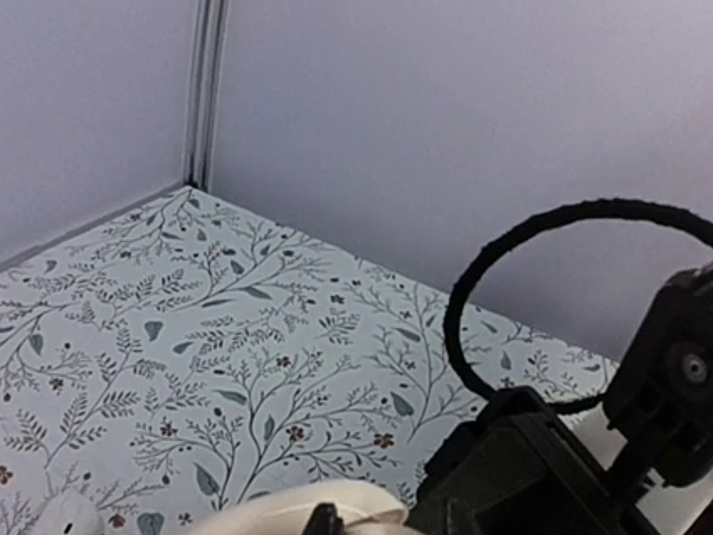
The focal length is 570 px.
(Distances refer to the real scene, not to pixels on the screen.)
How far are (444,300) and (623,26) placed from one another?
38.1 cm

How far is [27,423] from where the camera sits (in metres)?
0.411

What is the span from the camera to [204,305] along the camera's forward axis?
1.945 ft

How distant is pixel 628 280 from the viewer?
638mm

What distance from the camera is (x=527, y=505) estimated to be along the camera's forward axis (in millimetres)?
152

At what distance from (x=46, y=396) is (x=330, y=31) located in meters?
0.542

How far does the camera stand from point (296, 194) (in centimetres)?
81.7

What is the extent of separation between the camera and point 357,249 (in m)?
0.806

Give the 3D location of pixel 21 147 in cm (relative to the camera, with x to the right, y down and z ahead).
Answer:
(-37.9, -12.9, 56.2)

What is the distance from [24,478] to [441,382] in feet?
1.270

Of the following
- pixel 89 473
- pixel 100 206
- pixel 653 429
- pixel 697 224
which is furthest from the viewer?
pixel 100 206

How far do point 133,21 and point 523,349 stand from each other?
2.026 ft

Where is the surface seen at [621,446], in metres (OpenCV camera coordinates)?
(0.079, 0.055, 0.154)

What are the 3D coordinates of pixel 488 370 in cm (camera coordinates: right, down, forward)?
(13.7, 10.9, 58.4)

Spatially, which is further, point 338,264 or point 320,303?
point 338,264

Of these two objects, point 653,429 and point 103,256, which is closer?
point 653,429

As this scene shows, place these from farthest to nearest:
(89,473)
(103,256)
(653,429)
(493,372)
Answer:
(103,256) → (493,372) → (89,473) → (653,429)

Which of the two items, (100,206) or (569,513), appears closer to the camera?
(569,513)

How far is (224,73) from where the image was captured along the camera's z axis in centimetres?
79.6

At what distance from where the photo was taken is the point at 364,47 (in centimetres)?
68.7

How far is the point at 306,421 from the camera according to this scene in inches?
19.07

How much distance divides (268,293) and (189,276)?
0.306 feet

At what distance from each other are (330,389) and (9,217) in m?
0.415
